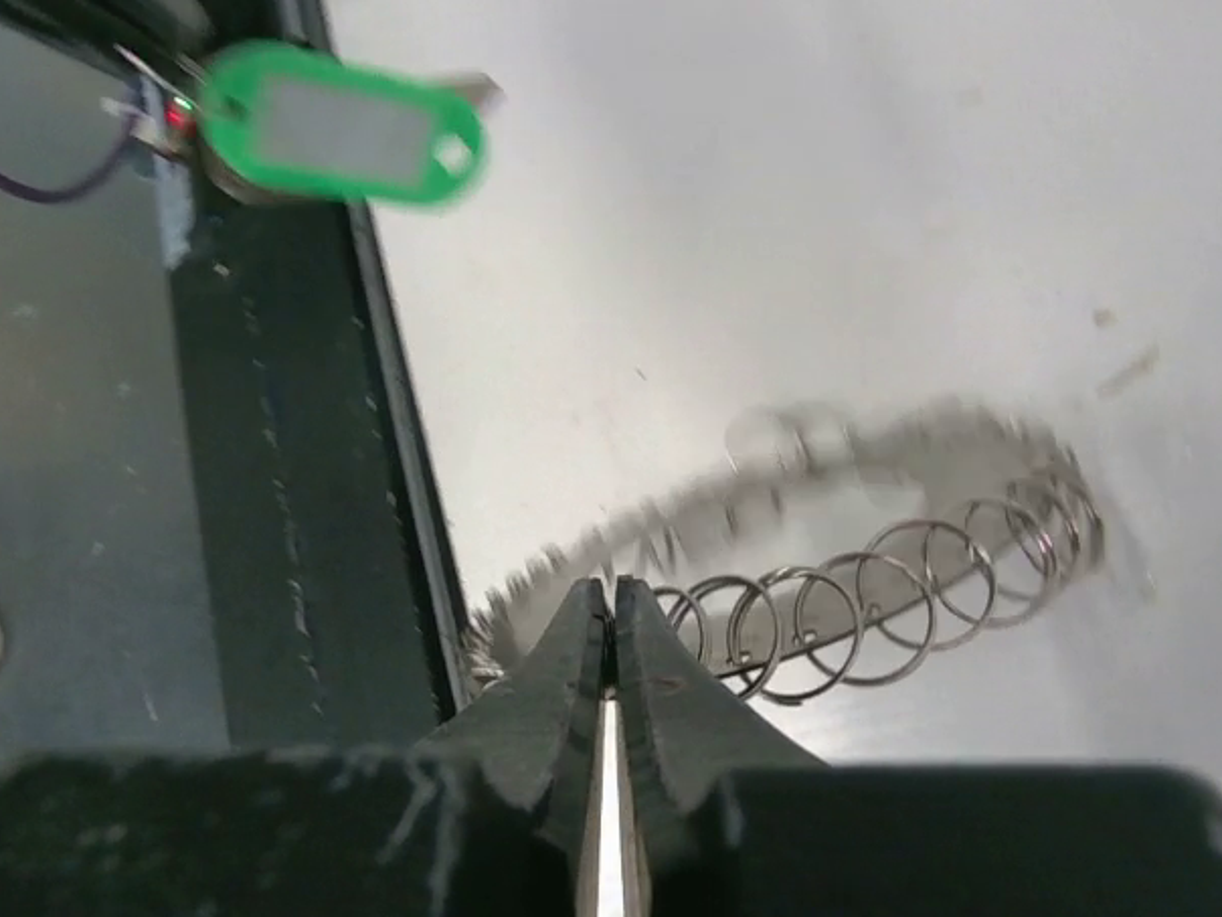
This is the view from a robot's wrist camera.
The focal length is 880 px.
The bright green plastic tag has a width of 2.1 centimeters.
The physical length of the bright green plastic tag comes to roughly 4.9 centimeters.
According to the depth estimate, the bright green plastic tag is 14.5 centimeters from the camera.
